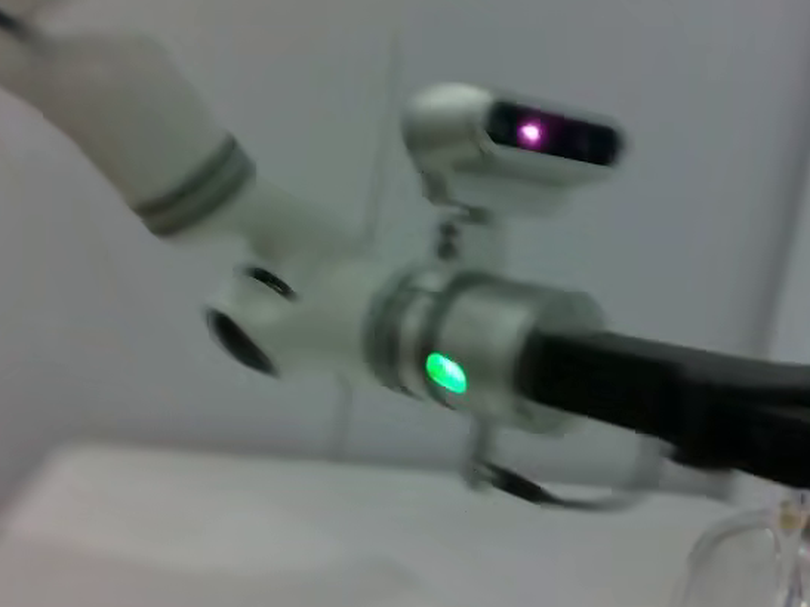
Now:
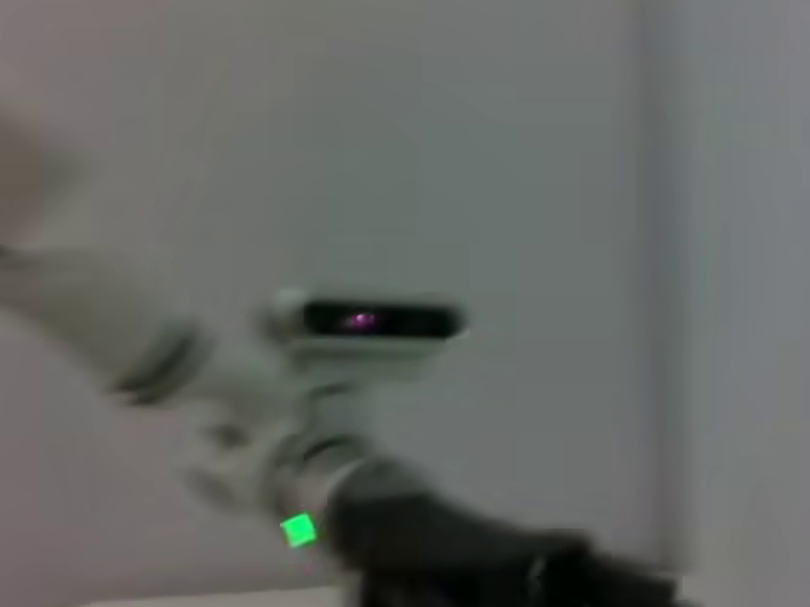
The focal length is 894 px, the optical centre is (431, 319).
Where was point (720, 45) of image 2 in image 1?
out of view
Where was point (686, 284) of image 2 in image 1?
[793, 181]
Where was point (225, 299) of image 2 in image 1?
[272, 122]
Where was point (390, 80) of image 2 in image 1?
out of view
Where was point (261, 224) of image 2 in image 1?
[322, 40]
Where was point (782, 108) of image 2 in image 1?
out of view
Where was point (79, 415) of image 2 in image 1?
[98, 228]
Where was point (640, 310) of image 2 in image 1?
[734, 203]
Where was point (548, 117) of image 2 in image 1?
out of view
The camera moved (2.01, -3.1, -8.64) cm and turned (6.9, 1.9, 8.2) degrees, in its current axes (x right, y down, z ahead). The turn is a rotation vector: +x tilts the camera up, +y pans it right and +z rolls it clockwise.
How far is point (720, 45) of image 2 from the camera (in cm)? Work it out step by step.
In image 1: out of view, so can't triangulate
Estimated depth ≈ 79.3 cm
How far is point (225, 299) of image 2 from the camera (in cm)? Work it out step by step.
In image 1: (272, 122)
Lens distortion: small
With the camera's turn undone = (272, 122) rotated by (-6.9, -1.9, -8.2) degrees = (226, 258)
Disparity in y = 258 - 299 = -41 px
Pixels from centre = 258 - 319 = -61 px
Depth = (focal length * move down - pixels from centre * move ahead) / disparity = (894 * (-3.1) - (-61) * (-8.64)) / (-41) = (-2771.4 - 527.04) / (-41) = -3298.44 / (-41) = 80.4 cm
